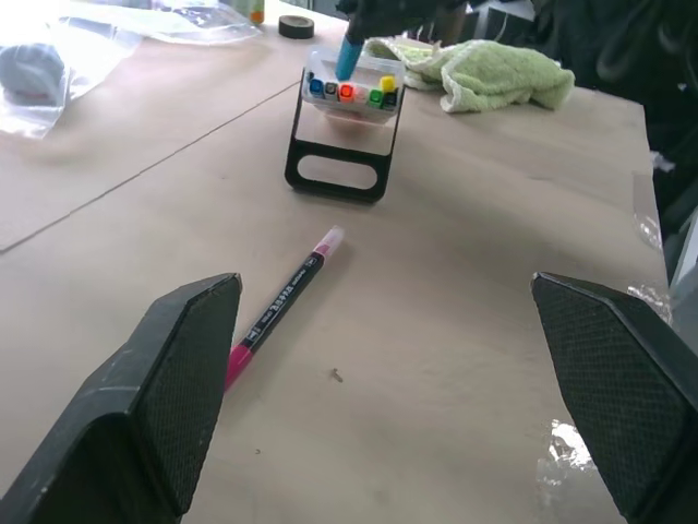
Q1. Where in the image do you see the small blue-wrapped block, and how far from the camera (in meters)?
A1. I can't spot any small blue-wrapped block.

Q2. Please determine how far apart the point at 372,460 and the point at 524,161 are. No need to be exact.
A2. I get 0.32 m.

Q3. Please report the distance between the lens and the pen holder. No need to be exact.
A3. Roughly 0.38 m from the viewpoint.

